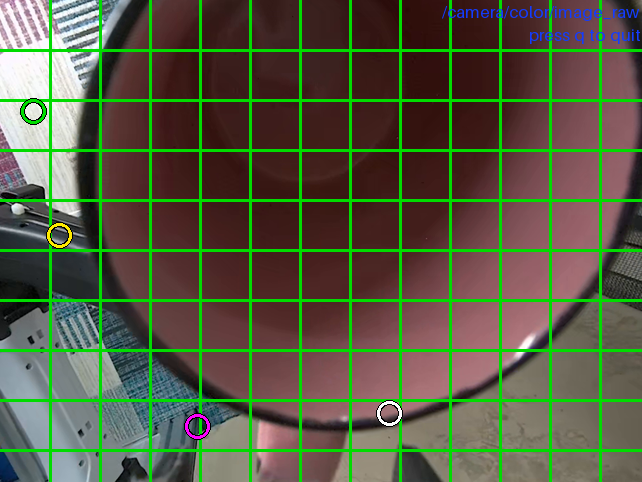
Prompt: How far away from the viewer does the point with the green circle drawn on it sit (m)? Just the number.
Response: 0.647

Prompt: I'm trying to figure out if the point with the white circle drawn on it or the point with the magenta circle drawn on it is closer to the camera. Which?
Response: point with the white circle drawn on it

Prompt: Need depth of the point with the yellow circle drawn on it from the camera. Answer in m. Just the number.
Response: 0.332

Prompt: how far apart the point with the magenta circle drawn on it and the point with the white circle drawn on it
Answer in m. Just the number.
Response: 0.799

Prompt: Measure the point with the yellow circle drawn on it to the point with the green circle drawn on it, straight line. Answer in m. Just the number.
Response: 0.444

